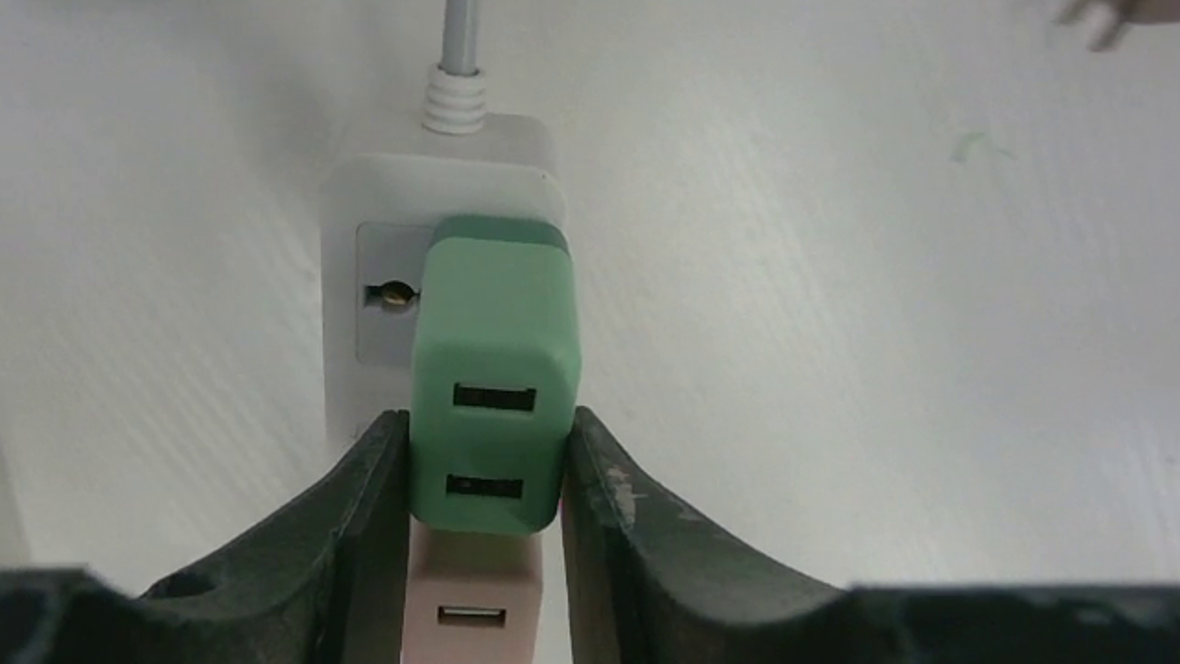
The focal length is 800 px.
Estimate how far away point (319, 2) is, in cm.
20.4
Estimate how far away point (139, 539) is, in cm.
24.9
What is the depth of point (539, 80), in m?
0.214
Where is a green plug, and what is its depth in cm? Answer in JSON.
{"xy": [498, 353], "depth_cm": 12.4}
